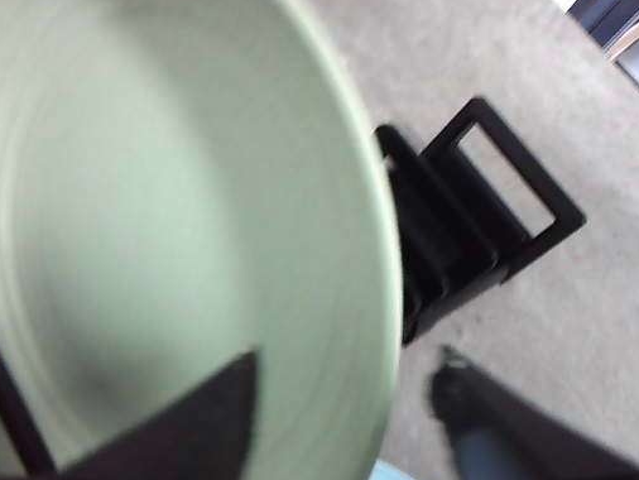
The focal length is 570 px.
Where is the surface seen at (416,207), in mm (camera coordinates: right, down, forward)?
(58, -19, 342)

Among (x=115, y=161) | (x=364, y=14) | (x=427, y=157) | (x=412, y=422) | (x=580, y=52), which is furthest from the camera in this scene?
(x=580, y=52)

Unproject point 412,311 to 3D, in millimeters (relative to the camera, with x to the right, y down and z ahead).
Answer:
(47, 37, 290)

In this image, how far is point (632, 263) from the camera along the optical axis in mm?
535

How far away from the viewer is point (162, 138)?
0.179 m

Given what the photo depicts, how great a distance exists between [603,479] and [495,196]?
36.8 cm

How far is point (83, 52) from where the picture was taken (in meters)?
0.189

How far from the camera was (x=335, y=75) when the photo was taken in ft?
0.385

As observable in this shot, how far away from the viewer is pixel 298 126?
0.133 meters

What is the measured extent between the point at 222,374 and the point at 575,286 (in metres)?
0.423

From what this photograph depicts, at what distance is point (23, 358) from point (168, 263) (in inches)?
3.10

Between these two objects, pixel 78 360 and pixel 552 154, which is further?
pixel 552 154

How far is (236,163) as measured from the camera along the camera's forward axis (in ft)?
0.522

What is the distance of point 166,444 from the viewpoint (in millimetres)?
89

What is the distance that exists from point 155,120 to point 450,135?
0.950 feet

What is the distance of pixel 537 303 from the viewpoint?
0.429 metres

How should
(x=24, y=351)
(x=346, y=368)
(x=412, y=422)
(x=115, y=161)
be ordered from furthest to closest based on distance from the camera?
1. (x=412, y=422)
2. (x=24, y=351)
3. (x=115, y=161)
4. (x=346, y=368)

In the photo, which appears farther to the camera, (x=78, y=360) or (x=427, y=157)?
(x=427, y=157)

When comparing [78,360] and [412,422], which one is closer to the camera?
[78,360]

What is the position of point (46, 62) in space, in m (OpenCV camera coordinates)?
(-0.091, -0.059, 0.198)

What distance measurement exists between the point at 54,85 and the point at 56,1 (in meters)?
0.027

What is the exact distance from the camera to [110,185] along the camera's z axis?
193 millimetres

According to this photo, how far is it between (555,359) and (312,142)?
0.338 metres
